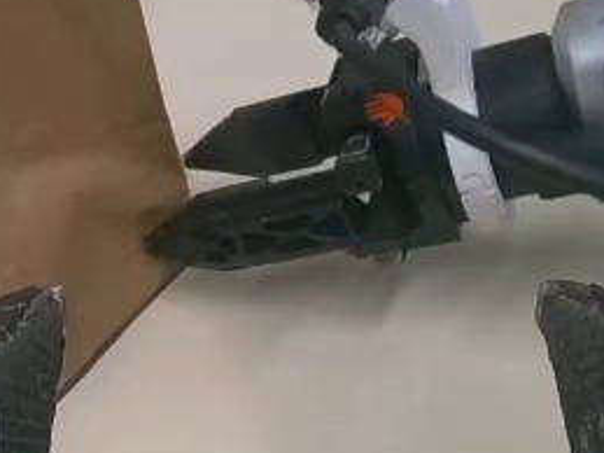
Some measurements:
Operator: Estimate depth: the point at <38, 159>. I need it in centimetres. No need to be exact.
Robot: 26 cm or so.
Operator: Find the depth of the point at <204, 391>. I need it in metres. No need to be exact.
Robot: Estimated at 0.28 m.
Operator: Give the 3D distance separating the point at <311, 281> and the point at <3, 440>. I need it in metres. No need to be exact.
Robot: They're about 0.24 m apart.
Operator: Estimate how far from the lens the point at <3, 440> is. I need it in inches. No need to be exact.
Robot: 3 in, roughly.
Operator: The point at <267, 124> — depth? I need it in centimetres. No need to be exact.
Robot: 33 cm from the camera.
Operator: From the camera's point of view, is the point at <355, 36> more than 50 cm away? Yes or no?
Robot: No.
